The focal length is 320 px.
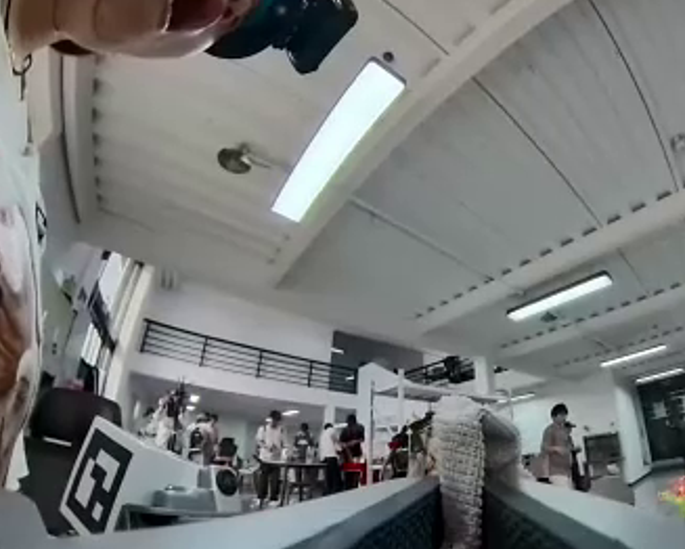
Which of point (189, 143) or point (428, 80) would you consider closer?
point (428, 80)

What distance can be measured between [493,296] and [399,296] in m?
1.159

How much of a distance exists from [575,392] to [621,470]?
171.2cm

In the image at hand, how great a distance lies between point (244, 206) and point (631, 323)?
5.569 metres

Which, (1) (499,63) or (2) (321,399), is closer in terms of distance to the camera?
(1) (499,63)

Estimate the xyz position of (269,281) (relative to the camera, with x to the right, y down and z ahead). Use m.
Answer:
(-0.767, 0.069, 3.484)

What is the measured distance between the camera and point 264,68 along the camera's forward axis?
178.3 centimetres

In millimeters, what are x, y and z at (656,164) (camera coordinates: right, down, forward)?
(2170, -940, 1528)

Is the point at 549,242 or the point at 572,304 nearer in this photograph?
the point at 549,242

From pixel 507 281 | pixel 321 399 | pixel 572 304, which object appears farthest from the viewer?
pixel 321 399

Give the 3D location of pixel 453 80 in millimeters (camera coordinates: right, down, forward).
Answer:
(485, -999, 1441)

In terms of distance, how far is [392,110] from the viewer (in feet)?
5.944

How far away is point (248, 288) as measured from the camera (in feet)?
12.047

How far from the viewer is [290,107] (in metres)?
1.977

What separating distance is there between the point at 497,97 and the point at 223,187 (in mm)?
2119

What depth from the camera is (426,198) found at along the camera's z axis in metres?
2.424

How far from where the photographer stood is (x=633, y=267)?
251.3cm

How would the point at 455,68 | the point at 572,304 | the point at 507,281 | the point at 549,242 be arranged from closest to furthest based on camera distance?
the point at 455,68 → the point at 549,242 → the point at 507,281 → the point at 572,304

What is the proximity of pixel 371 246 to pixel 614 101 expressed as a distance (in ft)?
7.547

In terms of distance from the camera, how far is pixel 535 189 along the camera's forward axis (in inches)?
82.27

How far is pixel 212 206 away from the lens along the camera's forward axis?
9.448ft

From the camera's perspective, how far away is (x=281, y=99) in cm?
193.8

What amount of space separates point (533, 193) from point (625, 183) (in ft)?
2.490
